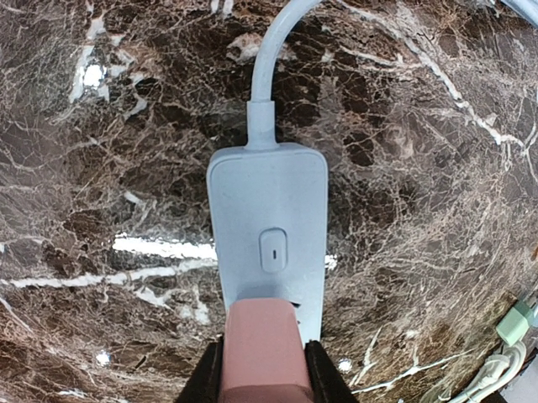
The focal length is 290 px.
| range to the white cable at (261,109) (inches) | 3.9 |
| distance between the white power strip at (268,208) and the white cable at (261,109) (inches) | 1.4 |
